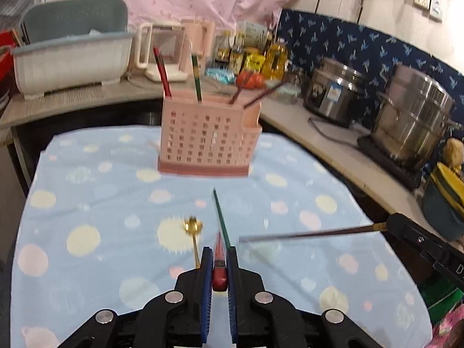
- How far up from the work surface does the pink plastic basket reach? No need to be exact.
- ~6 inches
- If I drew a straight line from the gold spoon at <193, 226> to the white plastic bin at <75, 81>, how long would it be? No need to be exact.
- ~24 inches
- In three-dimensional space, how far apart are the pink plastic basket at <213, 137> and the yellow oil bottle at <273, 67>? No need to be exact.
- ~32 inches
